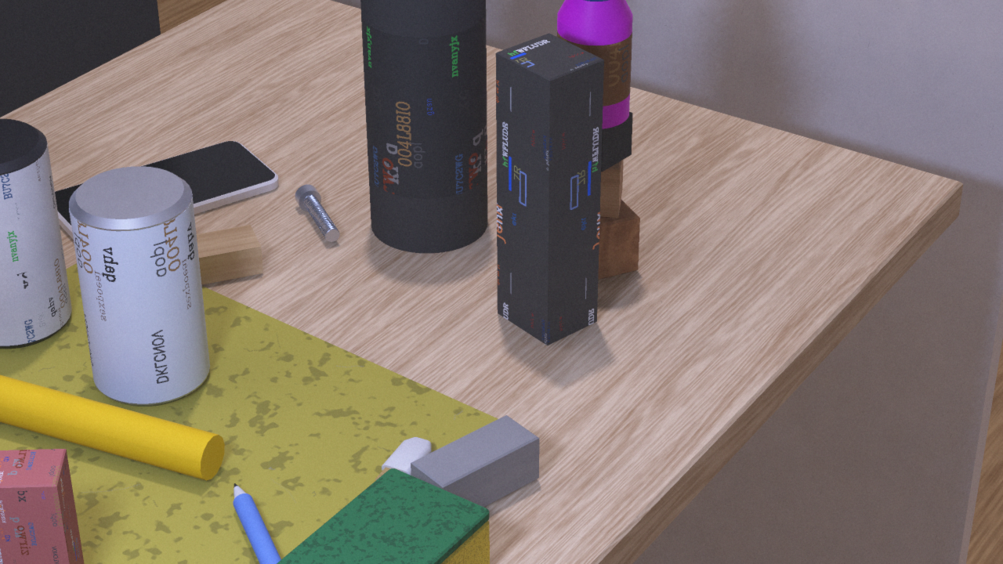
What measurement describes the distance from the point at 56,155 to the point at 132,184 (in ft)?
1.01

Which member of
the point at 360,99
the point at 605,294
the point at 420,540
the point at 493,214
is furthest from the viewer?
the point at 360,99

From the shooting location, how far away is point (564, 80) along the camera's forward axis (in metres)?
1.04

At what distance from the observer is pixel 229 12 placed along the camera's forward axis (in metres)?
1.53

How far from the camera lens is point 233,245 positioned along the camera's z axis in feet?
3.90

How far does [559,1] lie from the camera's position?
1539 millimetres

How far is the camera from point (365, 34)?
1.16 meters

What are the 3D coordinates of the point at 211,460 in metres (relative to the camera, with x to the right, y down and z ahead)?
(-0.153, 0.094, 1.018)

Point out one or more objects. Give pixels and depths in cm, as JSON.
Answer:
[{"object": "box", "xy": [548, 186], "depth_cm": 107.2}, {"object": "bolt", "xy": [316, 211], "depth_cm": 124.2}]

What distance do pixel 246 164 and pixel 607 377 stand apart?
0.34m

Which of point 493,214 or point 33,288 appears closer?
point 33,288

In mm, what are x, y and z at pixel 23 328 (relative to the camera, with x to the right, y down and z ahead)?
(-279, 27, 1119)

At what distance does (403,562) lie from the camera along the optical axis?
91.1 cm

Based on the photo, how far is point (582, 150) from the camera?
107.8cm

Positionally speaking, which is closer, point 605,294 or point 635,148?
point 605,294

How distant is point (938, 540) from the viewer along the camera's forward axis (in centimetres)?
156.7

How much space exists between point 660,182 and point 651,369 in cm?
22.0

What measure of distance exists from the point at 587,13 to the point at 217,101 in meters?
0.39
